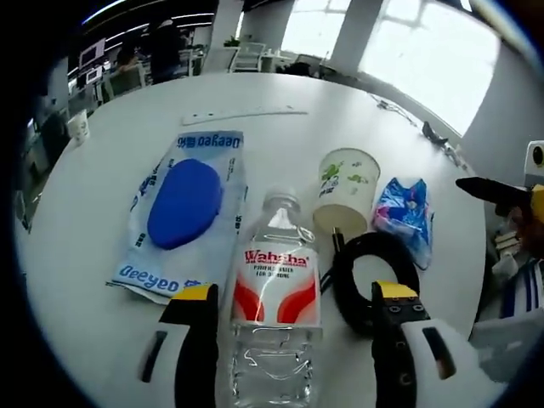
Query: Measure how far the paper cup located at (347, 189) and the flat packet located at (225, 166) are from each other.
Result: Somewhere around 137 mm.
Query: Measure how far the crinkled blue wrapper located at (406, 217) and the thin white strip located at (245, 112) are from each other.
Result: Somewhere around 357 mm.
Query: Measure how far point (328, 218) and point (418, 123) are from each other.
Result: Somewhere around 1392 mm.
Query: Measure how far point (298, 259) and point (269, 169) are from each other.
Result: Somewhere around 156 mm.
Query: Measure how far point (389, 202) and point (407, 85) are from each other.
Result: Somewhere around 2402 mm.
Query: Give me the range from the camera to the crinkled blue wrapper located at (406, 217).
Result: It's roughly 200 mm from the lens.
